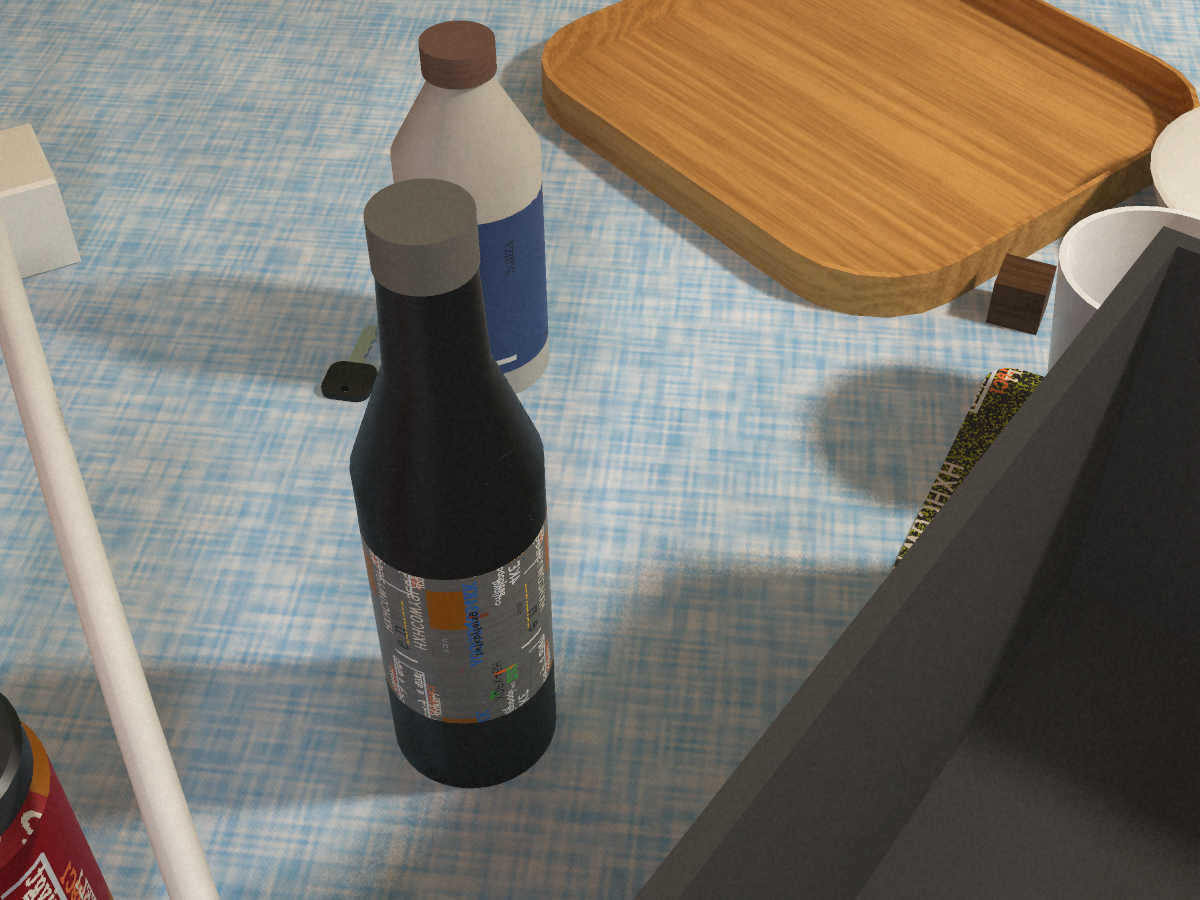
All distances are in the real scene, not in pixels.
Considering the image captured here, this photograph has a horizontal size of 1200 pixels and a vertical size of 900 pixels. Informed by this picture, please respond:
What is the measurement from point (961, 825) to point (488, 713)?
0.169m

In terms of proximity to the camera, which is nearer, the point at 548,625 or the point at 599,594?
the point at 548,625

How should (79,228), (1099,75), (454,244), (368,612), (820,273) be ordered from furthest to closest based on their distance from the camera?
(1099,75) > (79,228) > (820,273) > (368,612) > (454,244)

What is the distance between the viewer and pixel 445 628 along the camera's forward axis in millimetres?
486

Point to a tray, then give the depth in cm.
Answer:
(867, 131), 84.1 cm

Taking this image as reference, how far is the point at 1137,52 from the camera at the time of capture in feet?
2.816

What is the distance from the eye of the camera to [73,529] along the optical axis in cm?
41.5

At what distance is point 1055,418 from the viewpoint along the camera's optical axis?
0.449 meters

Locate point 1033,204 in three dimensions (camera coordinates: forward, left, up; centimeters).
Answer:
(79.2, -22.3, 12.7)

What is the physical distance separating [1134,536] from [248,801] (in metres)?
0.340

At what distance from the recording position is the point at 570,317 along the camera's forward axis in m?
0.736

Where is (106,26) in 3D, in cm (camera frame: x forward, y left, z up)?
(93.3, 30.0, 25.7)

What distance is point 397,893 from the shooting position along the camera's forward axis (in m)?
0.522

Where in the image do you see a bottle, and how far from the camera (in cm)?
[451, 505], 45.0 cm

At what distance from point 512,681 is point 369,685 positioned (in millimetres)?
90

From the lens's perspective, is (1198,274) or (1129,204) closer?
(1198,274)

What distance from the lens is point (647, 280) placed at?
755mm

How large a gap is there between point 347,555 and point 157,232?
252 mm

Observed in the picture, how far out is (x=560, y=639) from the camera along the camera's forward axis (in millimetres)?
598
